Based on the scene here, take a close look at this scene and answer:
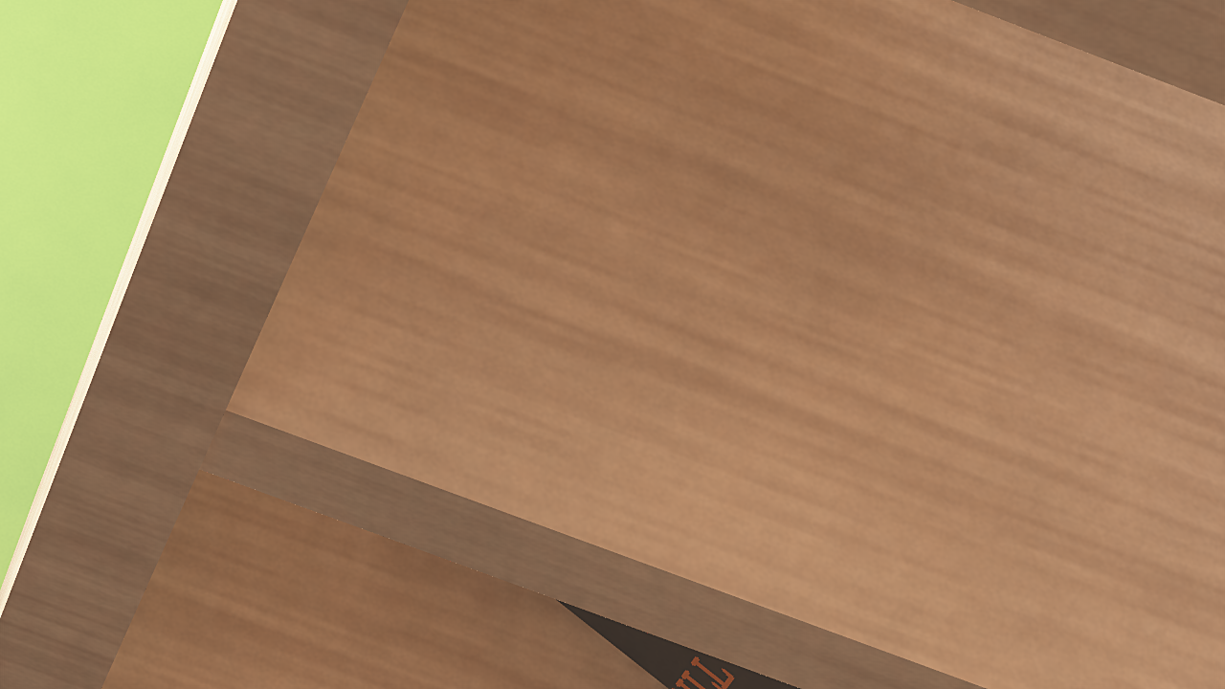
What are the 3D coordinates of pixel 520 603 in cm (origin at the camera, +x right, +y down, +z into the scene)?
(-1.4, 3.8, 64.0)

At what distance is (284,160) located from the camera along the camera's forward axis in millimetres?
443

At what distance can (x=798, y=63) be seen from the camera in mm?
534

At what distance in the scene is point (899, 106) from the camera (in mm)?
535

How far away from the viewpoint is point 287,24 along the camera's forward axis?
16.65 inches

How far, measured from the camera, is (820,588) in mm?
500

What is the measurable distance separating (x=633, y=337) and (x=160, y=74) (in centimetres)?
50.6

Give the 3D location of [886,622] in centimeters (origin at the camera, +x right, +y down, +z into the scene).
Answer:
(3.2, 3.2, 50.0)

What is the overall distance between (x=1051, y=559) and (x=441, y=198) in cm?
8.4

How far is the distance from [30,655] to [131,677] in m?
0.07

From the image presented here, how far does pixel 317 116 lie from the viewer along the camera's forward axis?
1.427 feet

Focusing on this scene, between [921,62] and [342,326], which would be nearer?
[342,326]

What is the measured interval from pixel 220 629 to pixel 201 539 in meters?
0.01

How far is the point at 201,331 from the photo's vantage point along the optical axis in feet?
1.56

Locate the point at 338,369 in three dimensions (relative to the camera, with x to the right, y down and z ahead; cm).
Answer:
(-3.1, 0.3, 49.5)

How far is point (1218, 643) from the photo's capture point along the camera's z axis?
51.2 centimetres

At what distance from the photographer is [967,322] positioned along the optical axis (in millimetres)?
523

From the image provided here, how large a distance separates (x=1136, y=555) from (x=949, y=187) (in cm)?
5.2

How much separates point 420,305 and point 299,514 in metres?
0.14

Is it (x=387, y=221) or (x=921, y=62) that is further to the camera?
(x=921, y=62)
